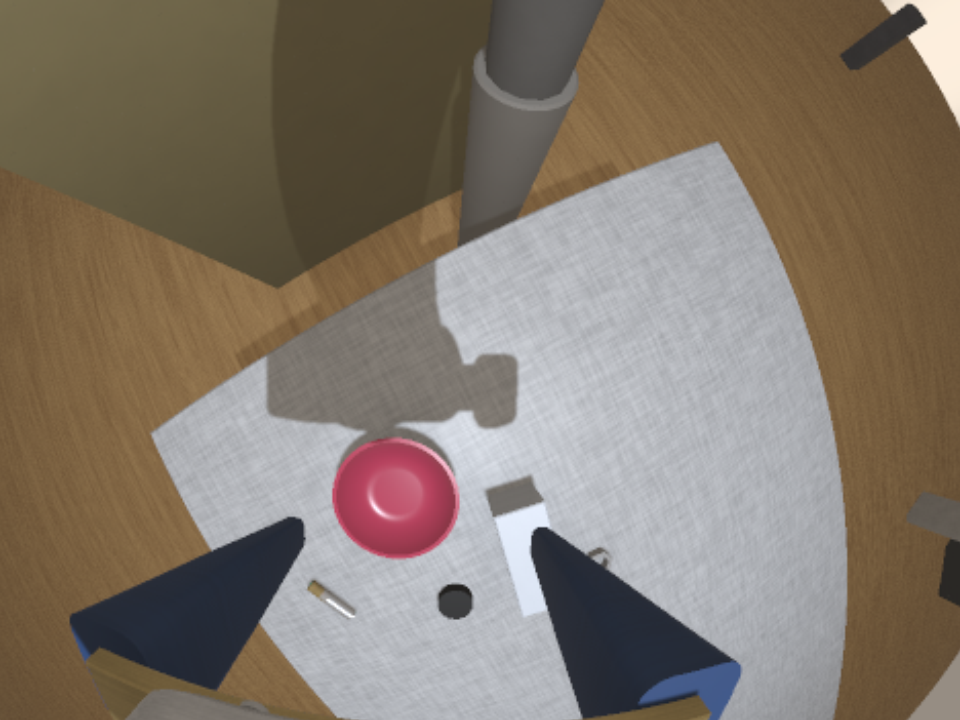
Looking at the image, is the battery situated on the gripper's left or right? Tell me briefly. Left, no doubt.
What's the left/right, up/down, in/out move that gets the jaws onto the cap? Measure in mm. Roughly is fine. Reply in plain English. 17 millimeters to the right, 123 millimeters down and 145 millimeters forward in the hand's frame.
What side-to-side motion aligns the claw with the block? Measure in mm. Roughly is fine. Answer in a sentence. My estimate is 56 millimeters to the right.
